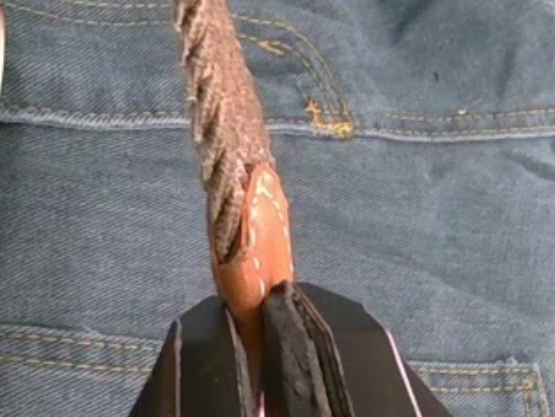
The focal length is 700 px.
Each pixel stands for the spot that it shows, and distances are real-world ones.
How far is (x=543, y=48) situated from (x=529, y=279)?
0.299 ft

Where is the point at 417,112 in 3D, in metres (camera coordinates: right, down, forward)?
(0.049, -0.033, 0.260)

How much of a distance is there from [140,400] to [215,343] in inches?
0.42

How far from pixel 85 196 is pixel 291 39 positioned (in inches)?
3.83

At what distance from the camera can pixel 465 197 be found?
0.259 m

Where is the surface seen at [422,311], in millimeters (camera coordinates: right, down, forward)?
(46, 34, 231)

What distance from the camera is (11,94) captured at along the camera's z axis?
16.9 centimetres

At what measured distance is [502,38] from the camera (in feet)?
0.924

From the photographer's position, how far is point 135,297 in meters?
0.171

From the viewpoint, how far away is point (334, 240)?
0.220 metres

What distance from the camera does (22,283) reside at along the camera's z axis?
6.11 inches

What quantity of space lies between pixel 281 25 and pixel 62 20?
7.7cm

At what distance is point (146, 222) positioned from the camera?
0.588 feet

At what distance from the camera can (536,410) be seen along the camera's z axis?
240 millimetres

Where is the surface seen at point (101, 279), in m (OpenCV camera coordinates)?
(-0.043, 0.017, 0.167)

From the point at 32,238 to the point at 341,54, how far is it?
0.133 meters

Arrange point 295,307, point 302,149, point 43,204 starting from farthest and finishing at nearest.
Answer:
point 302,149 → point 43,204 → point 295,307

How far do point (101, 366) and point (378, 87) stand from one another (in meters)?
0.144

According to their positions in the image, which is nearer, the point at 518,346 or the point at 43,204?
the point at 43,204

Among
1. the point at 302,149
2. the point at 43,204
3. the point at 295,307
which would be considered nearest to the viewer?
the point at 295,307

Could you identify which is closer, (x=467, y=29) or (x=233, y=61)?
(x=233, y=61)

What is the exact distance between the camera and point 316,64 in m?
0.240
